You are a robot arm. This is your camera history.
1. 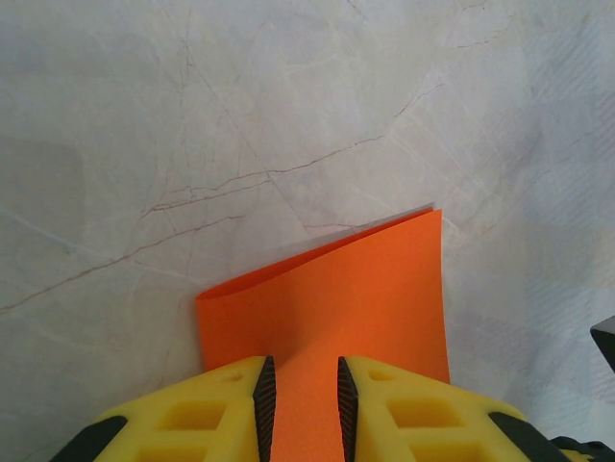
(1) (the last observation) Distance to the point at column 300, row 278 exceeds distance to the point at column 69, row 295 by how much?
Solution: about 3.2 cm
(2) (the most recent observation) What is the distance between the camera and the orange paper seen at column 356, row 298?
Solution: about 11.3 cm
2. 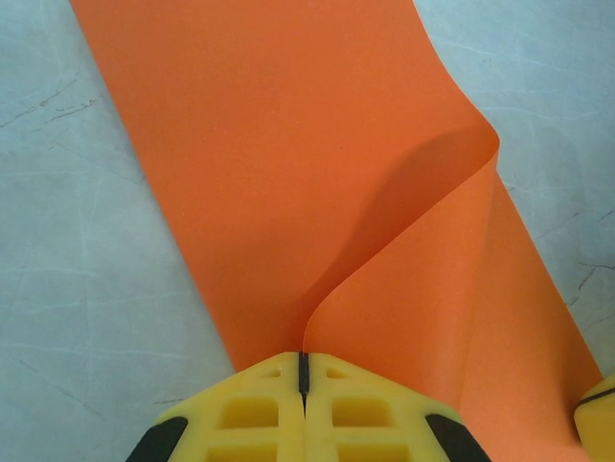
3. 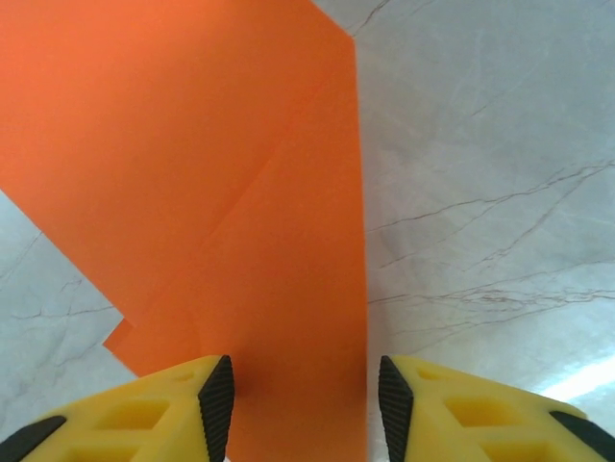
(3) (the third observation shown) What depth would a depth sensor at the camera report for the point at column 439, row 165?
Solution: about 11.7 cm
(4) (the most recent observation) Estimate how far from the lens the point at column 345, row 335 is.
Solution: about 12.1 cm
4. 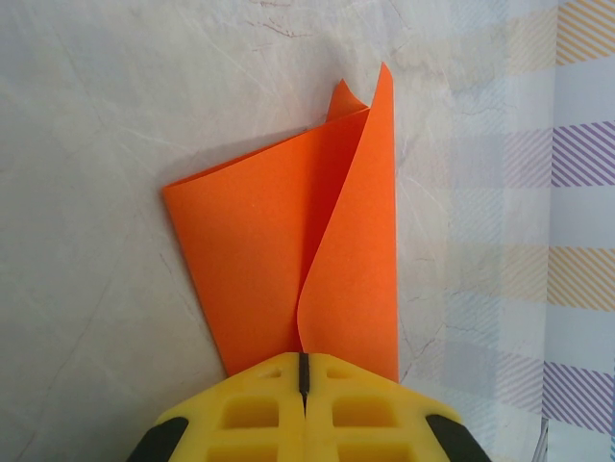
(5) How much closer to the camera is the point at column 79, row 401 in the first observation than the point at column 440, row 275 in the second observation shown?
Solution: 3.4 cm
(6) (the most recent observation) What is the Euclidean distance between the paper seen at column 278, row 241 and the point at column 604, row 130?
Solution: about 62.4 cm
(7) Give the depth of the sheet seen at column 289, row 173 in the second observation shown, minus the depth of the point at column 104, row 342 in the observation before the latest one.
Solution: -4.3 cm
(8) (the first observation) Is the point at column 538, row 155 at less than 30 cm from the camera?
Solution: yes
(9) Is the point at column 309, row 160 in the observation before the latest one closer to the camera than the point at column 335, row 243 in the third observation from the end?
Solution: no
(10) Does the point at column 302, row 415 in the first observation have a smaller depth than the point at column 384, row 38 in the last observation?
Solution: yes
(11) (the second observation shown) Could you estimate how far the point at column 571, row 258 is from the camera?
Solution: about 11.6 cm
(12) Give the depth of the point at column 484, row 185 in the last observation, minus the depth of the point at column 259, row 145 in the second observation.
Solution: 14.0 cm
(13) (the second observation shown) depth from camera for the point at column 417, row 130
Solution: about 11.2 cm
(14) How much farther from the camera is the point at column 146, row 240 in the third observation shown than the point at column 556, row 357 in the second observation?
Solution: 2.4 cm
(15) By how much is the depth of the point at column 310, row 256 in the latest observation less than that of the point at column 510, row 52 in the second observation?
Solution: 2.6 cm
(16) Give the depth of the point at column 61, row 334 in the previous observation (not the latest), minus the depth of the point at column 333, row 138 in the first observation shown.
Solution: 4.6 cm
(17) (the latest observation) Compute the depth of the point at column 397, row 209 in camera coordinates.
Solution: about 14.6 cm
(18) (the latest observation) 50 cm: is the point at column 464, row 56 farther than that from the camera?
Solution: no
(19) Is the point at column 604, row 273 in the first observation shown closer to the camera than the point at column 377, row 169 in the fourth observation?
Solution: no
